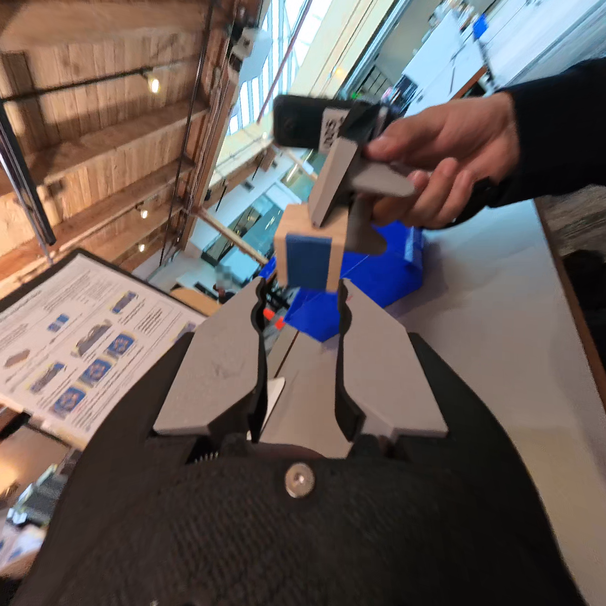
Can you estimate how far the surface at column 32, row 498 is from the surface at column 143, row 527? [feet]
Answer:
Approximately 7.0 ft.
Which one is more distant from the lens: the surface at column 410, row 149 or the surface at column 143, row 527?
Answer:
The surface at column 410, row 149.
Assess if the surface at column 517, row 72 is at a larger distance from the camera than the surface at column 32, row 498.
Answer:
Yes.
whats closer to the camera the surface at column 135, row 84 or the surface at column 211, row 395
Answer:
The surface at column 211, row 395.
please estimate depth for the surface at column 6, row 66
[feet]
Answer:
Approximately 6.6 ft.
